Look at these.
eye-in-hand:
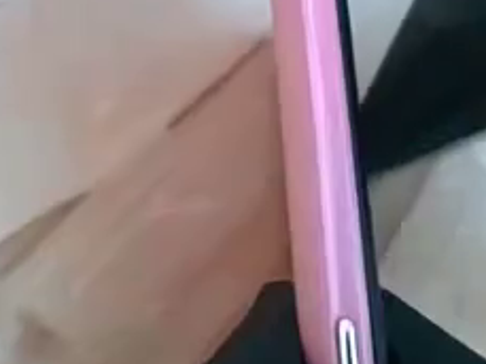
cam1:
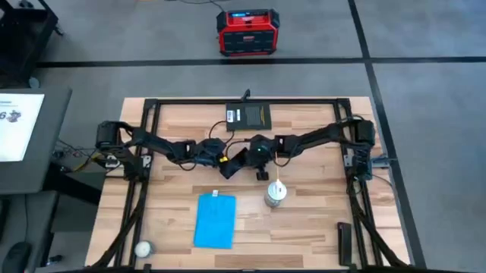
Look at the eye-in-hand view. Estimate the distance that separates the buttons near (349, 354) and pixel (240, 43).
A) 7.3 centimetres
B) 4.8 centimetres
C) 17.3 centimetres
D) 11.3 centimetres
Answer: A) 7.3 centimetres
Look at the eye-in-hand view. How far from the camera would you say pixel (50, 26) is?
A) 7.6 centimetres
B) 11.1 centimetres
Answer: B) 11.1 centimetres
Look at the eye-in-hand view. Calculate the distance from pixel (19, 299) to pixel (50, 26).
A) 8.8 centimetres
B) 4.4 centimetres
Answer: B) 4.4 centimetres
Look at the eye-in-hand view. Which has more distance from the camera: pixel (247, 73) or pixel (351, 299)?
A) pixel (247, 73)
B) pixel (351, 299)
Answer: A) pixel (247, 73)
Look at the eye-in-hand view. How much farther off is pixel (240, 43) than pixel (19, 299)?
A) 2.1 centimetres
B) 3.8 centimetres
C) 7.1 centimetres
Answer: B) 3.8 centimetres
